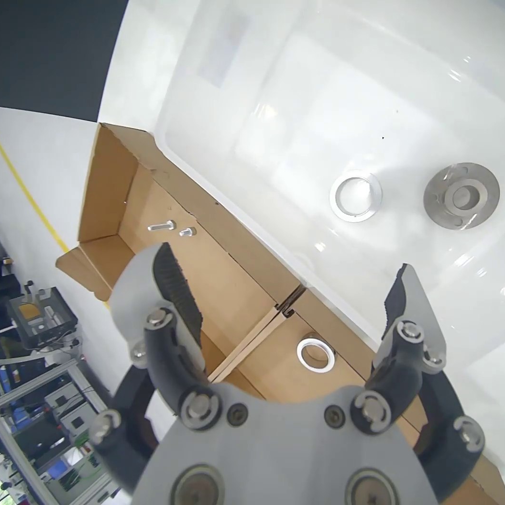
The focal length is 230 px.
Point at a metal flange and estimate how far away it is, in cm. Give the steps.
Location: (462, 196)
Edges: (453, 164), (469, 228)
Apparent size = sqrt((469 - 453)^2 + (228 - 164)^2) = 66 px
Actual size ≈ 5.5 cm
Distance from the camera = focal length * actual size / apparent size = 230 * 5.5 / 66 = 19.2 cm
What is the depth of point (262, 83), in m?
0.241
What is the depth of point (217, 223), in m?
0.261
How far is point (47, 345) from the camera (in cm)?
209.6
